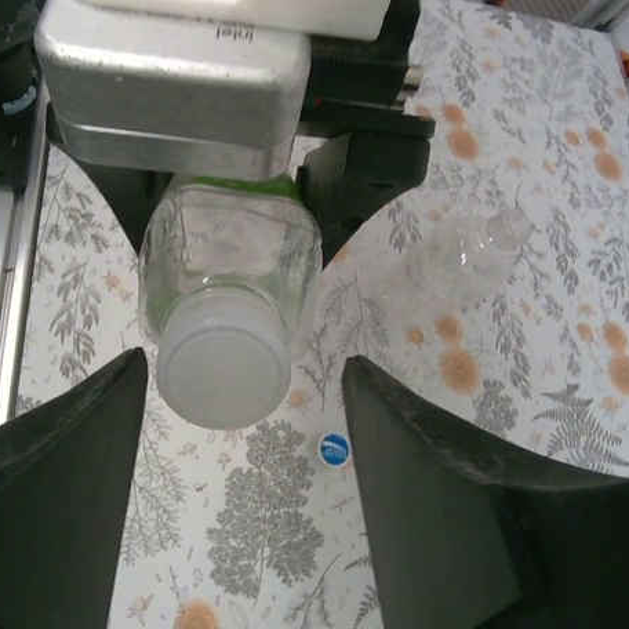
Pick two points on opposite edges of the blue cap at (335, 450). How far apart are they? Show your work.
True size ~ 2.7 cm
Edge pixels: (335, 432), (335, 466)
Size in pixels = 466 - 432 = 34 px
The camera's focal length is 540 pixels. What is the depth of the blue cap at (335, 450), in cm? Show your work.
Distance from the camera = focal length * true size / size in pixels = 540 * 2.7 / 34 = 42.9 cm
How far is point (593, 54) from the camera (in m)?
0.72
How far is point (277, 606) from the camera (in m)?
0.39
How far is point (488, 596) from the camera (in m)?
0.06
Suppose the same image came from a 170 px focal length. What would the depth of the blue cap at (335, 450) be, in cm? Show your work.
Distance from the camera = focal length * true size / size in pixels = 170 * 2.7 / 34 = 13.5 cm
